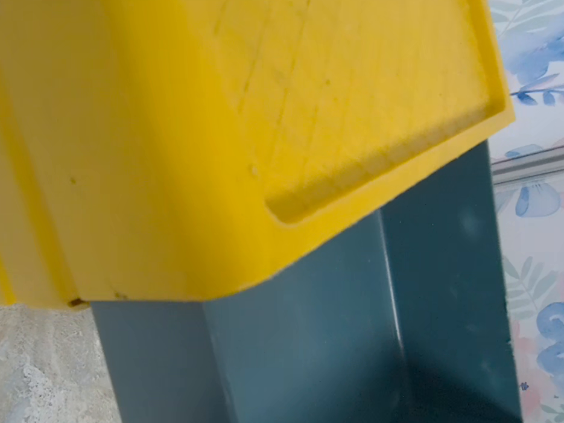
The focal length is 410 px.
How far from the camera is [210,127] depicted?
6.3 cm

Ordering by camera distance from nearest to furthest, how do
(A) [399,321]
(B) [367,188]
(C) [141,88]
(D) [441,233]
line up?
(C) [141,88], (B) [367,188], (D) [441,233], (A) [399,321]

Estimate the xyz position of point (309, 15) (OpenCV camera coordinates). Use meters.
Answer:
(0.005, -0.039, 0.091)

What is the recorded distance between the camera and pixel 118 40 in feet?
0.198

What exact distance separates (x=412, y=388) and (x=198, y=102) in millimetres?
249

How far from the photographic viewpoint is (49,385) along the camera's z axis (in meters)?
0.229

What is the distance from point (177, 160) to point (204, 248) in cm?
1.4

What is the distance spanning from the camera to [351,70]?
0.102m

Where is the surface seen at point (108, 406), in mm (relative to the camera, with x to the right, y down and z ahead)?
(-119, 125, 255)

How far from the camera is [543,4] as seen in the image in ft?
1.585

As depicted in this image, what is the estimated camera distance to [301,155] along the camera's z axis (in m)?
0.081

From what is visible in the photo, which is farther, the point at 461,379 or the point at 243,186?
the point at 461,379

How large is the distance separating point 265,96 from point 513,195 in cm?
83.0

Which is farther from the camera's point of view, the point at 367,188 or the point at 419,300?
the point at 419,300

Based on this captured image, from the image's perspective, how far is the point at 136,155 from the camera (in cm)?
6.4

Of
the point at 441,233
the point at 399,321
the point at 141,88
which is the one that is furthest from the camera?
the point at 399,321

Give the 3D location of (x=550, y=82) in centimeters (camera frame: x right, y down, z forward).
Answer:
(34.2, -15.5, 60.1)

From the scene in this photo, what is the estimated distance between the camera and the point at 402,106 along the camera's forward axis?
0.395ft

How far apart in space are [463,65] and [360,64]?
0.254ft

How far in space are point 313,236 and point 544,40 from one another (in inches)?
22.53

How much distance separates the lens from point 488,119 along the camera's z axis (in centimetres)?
15.7

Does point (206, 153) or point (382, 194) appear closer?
point (206, 153)

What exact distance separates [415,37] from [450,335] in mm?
165
